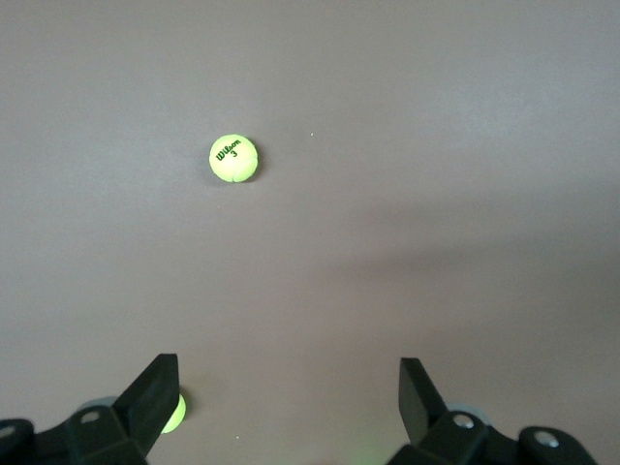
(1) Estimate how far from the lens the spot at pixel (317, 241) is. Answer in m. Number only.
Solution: 0.606
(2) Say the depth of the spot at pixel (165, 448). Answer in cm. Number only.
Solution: 65.3
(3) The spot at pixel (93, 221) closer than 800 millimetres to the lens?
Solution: yes
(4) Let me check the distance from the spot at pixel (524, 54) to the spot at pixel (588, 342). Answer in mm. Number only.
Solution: 501
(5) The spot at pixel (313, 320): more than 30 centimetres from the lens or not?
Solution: yes
